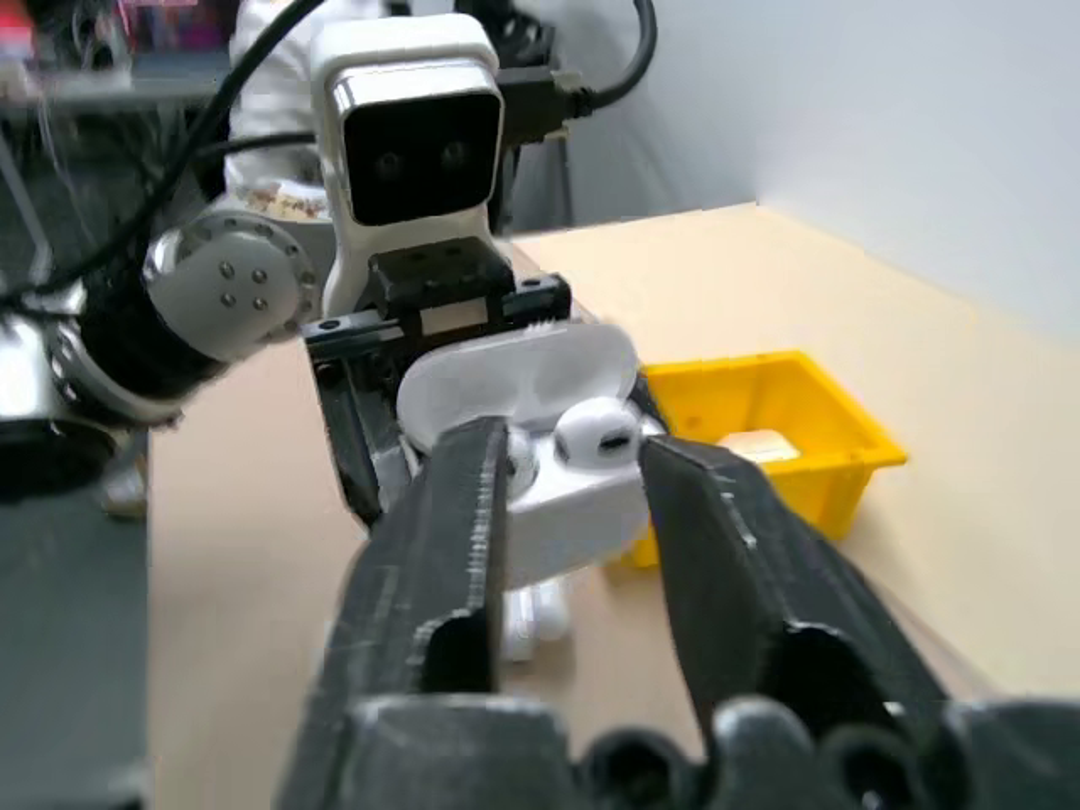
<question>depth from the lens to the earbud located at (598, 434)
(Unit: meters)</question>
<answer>It's 0.130 m away.</answer>
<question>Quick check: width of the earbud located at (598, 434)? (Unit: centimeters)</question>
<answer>About 1.7 cm, judging by the image.</answer>
